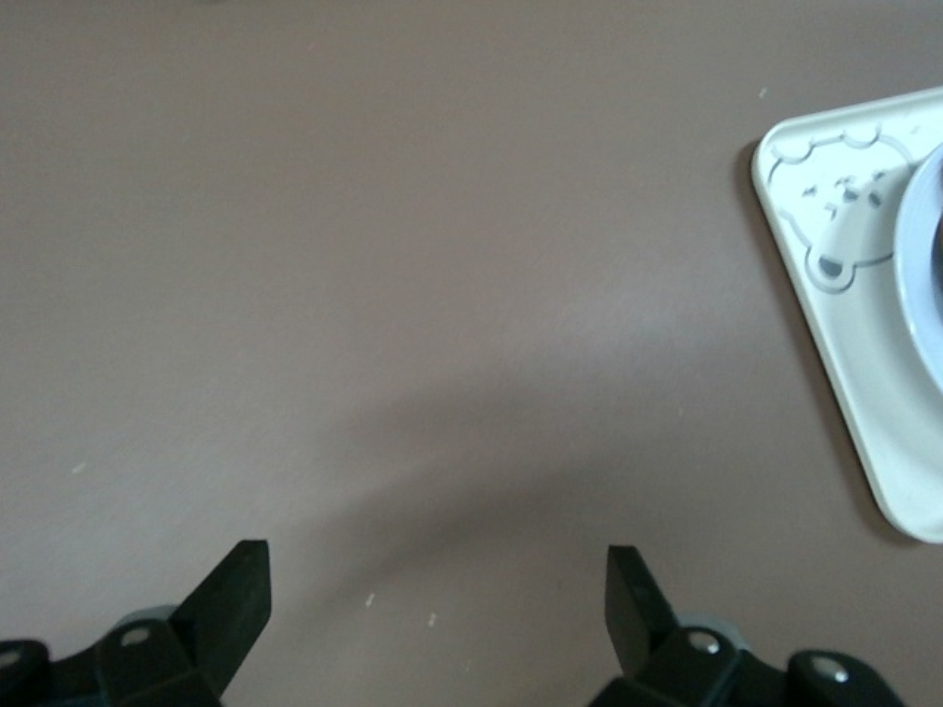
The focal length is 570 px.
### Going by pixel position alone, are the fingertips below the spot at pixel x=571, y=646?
no

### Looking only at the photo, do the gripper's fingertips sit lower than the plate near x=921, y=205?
yes

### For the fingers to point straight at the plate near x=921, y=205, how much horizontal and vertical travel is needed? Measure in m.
right: 0.274, up: 0.138

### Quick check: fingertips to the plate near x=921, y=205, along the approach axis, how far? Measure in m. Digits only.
0.185

